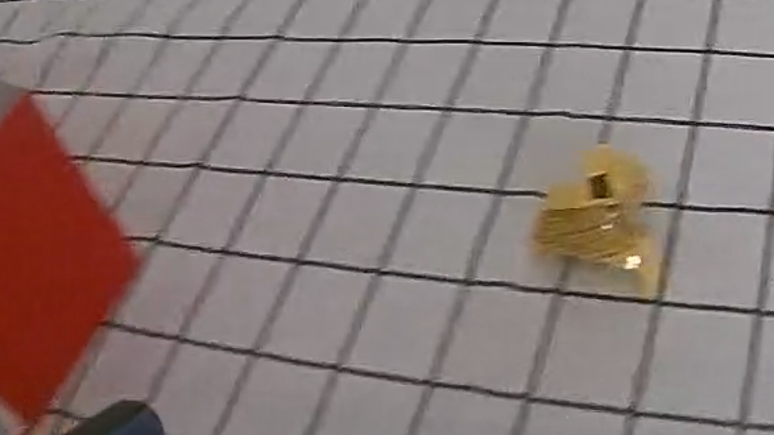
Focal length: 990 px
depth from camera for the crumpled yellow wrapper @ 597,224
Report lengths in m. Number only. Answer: 0.348
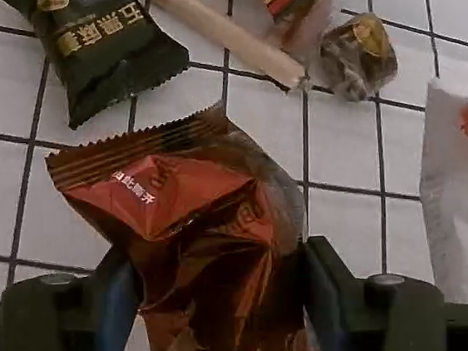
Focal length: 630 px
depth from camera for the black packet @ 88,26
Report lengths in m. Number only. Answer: 0.226
